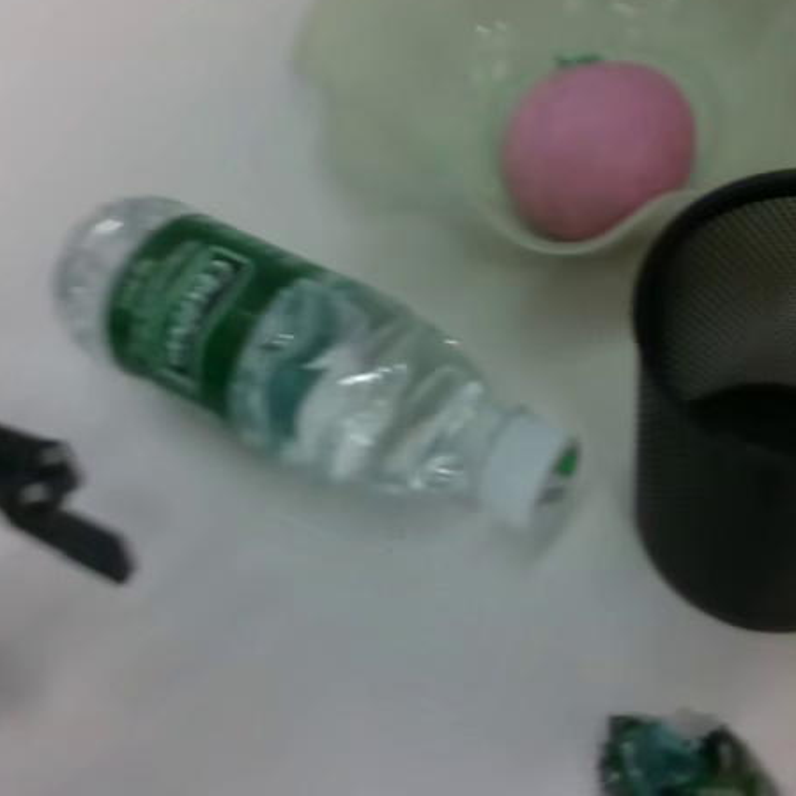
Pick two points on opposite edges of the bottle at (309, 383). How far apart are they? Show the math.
True size ≈ 5.8 cm
Opposite edges: (273, 456), (359, 283)
Apparent size = √((359 - 273)² + (456 - 283)²) = 193 px
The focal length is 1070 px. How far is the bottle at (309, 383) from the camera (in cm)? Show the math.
Distance = focal length · true size / apparent size = 1070 · 5.8 / 193 = 32.2 cm
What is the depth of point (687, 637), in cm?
30.4
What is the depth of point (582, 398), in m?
0.352
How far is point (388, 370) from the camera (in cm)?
30.9
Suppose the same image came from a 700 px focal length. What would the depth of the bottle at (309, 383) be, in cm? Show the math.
Distance = focal length · true size / apparent size = 700 · 5.8 / 193 = 21.0 cm
